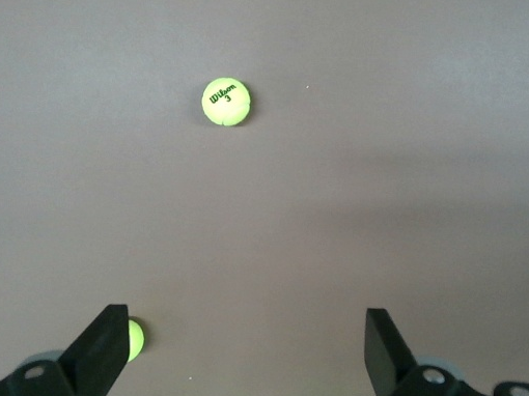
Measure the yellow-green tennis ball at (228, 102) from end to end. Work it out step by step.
True size ≈ 6.7 cm
Endpoints: (202, 102), (250, 102)
Size in pixels = 250 - 202 = 48 px
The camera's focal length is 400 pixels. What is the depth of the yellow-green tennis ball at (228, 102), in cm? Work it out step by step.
Depth = focal length × true size / size in pixels = 400 × 6.7 / 48 = 55.8 cm
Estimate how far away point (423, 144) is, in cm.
62.4
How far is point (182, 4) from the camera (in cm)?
59.1
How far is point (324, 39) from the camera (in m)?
0.599
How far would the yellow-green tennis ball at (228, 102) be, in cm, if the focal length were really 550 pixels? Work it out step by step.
Depth = focal length × true size / size in pixels = 550 × 6.7 / 48 = 76.8 cm
